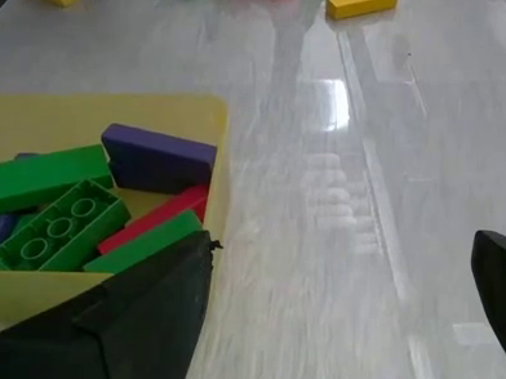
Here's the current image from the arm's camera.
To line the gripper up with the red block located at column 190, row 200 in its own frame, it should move 3.0 in left and 1.8 in down.
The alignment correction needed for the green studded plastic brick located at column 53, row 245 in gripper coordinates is 5.9 in left and 2.4 in down.
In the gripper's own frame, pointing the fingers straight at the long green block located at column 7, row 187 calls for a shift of 7.2 in left and 1.3 in down.
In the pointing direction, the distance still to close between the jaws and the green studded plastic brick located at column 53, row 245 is 4.6 in.
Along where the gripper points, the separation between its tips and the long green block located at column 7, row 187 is 5.4 in.
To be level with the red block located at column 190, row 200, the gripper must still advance 5.7 in.
